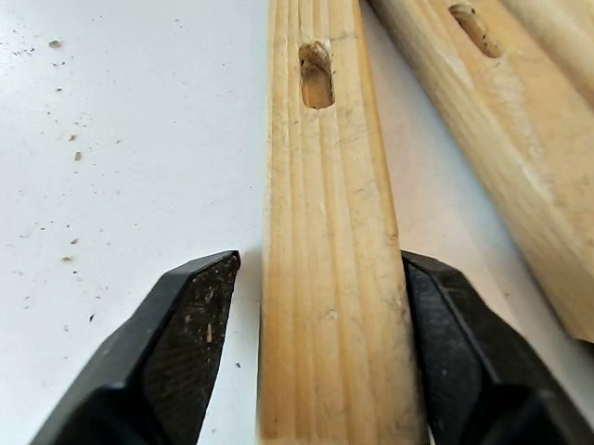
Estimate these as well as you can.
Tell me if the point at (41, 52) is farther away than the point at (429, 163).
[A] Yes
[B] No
A
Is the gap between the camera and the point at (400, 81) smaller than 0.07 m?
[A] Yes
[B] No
B
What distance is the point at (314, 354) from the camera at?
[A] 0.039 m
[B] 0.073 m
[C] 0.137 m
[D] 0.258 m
B
